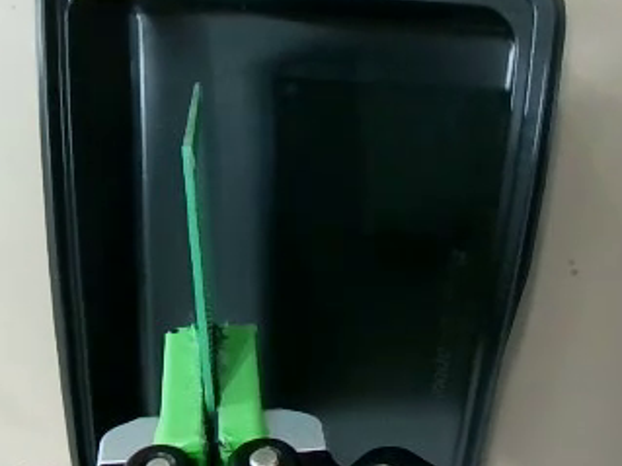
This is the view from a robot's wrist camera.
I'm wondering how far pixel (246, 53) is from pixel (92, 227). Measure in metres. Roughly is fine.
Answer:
I'd say 0.07 metres.
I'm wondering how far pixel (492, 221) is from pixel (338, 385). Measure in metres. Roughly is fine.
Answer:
I'd say 0.07 metres.
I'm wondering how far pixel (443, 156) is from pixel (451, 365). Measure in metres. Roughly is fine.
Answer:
I'd say 0.06 metres.
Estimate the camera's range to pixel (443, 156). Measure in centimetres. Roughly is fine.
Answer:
The camera is 17 centimetres from pixel (443, 156).
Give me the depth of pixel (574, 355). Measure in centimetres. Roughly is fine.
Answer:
Somewhere near 17 centimetres.
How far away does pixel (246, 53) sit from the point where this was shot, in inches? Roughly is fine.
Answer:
Depth: 7 inches.
